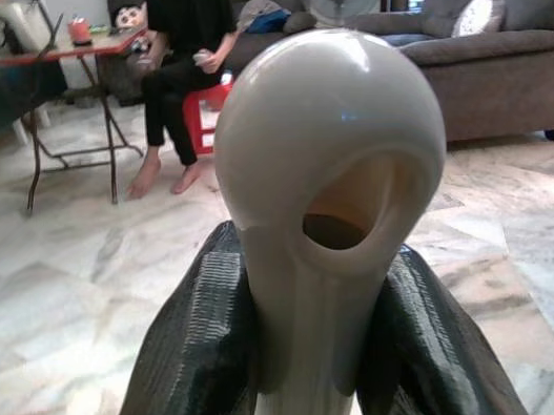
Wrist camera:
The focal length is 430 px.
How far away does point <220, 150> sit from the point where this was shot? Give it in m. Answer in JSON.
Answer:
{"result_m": 0.067}
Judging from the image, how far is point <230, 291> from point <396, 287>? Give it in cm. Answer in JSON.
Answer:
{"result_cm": 2.8}
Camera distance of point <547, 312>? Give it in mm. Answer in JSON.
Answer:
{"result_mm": 1095}
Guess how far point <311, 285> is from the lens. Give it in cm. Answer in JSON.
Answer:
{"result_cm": 6.1}
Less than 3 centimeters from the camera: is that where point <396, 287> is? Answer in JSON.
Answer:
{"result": false}
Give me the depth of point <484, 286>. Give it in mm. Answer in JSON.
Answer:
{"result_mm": 1201}
